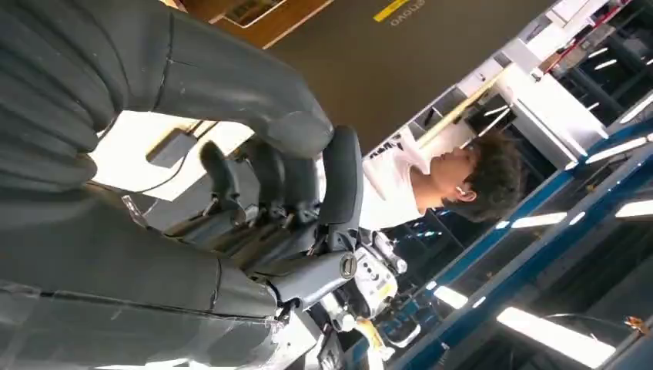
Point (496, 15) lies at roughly 14.2 in from the camera.
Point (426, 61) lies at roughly 14.2 in from the camera.
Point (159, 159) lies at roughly 19.9 in from the camera.
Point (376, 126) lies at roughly 13.6 in from the camera.
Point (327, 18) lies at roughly 17.1 in from the camera.
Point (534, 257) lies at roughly 149.5 in from the camera.
